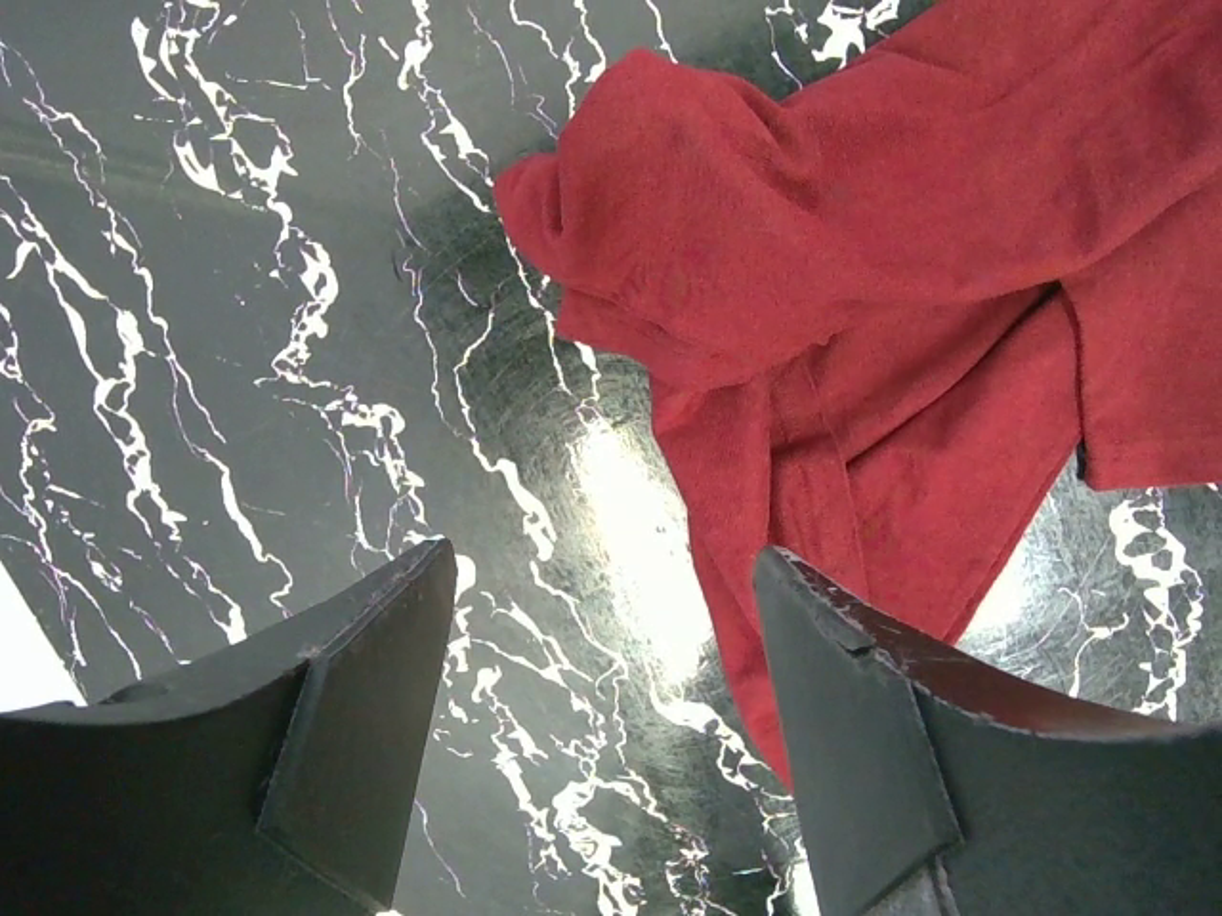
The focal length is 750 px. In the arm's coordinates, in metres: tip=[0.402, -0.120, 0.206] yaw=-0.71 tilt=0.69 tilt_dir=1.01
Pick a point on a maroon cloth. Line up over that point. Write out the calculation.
Maroon cloth: at (833, 418)
Going straight down, the gripper lands at: (658, 435)
Error right in the image ≈ 0.074 m
Error up in the image ≈ 0.007 m
Image right, in the arm's axes = (cos(yaw), sin(yaw)) = (cos(-0.71), sin(-0.71)) = (0.758, -0.652)
Image up, in the arm's axes = (-sin(yaw), cos(yaw)) = (0.652, 0.758)
Move = error right * image right + error up * image up = 0.074 * (0.758, -0.652) + 0.007 * (0.652, 0.758) = (0.061, -0.043) m
Goal = tip + move = (0.402, -0.120) + (0.061, -0.043) = (0.463, -0.163) m
Length of the move = sqrt(0.061^2 + (-0.043)^2) = 0.075 m
Lined up already (within 0.02 m)? 0.075 >= 0.02, so no
